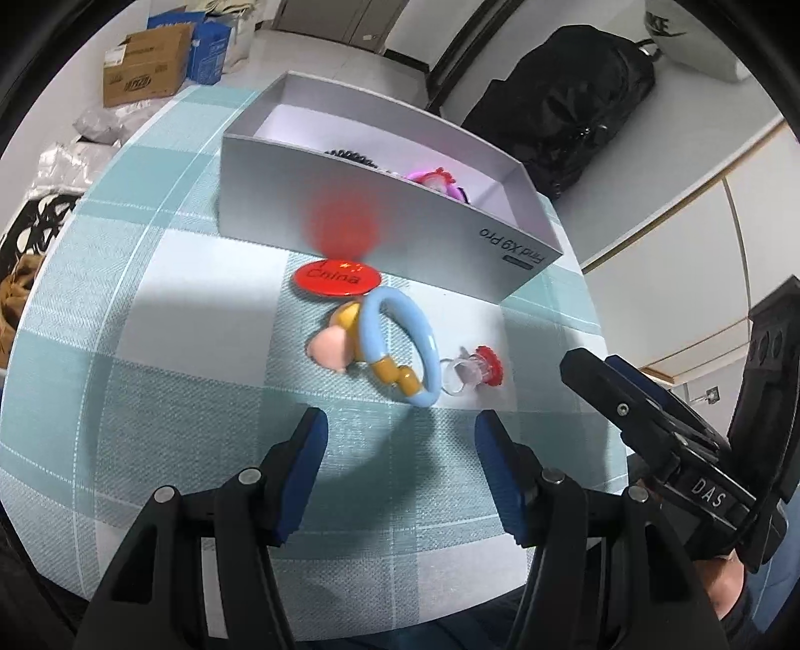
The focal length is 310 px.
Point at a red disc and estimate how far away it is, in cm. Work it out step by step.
Position in the image: (334, 278)
Edge pixels: (293, 278), (380, 278)
Apparent span = 380 - 293 = 87 px
Physical span ~ 4.1 cm
Depth = focal length * physical span / apparent span = 310 * 4.1 / 87 = 14.6 cm
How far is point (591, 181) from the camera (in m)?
0.408
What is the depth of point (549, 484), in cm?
7.0
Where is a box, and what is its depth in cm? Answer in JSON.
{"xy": [290, 195], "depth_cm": 11.8}
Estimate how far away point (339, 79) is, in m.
1.091
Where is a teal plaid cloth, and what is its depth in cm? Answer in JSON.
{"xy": [159, 362], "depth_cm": 10.1}
